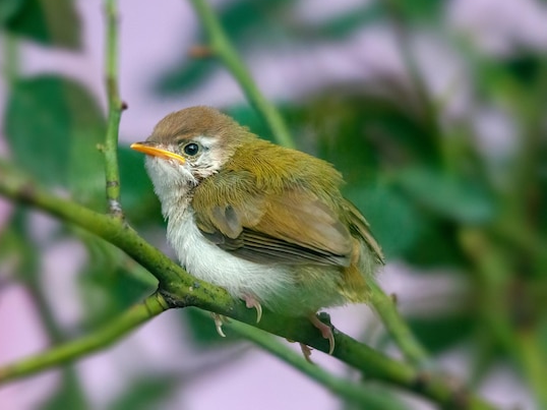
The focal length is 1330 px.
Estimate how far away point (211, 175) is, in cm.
33.2
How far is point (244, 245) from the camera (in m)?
0.316
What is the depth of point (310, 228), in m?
0.301
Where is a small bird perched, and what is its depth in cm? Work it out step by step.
Pixel: (259, 216)
Edge pixels: (152, 134), (365, 299)
Size in pixels = √((365 - 152)² + (299 - 134)²) = 269 px
True size ≈ 6.3 cm
Depth = focal length × true size / size in pixels = 1330 × 6.3 / 269 = 31.1 cm
